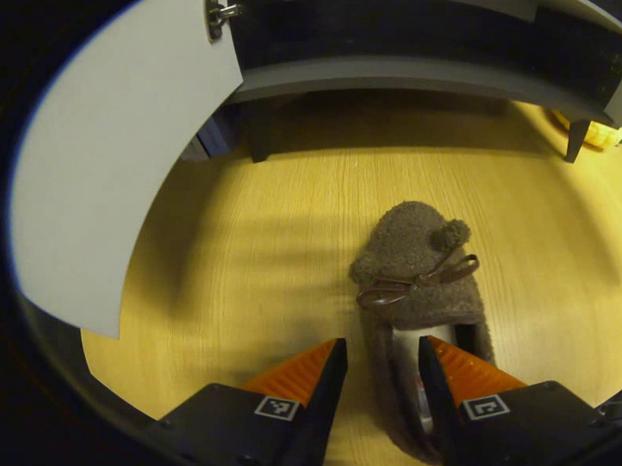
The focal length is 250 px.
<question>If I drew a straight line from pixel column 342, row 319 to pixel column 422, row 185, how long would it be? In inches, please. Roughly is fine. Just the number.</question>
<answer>7</answer>
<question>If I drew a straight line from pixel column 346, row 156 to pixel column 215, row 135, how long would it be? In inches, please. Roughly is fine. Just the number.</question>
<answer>8</answer>
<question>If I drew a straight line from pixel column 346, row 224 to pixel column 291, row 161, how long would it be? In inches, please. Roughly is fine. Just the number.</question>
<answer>5</answer>
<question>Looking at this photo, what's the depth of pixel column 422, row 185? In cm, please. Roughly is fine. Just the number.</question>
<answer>24</answer>
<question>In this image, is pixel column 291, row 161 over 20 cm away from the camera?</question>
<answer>yes</answer>
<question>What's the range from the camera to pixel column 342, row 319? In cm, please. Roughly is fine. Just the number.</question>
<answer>19</answer>
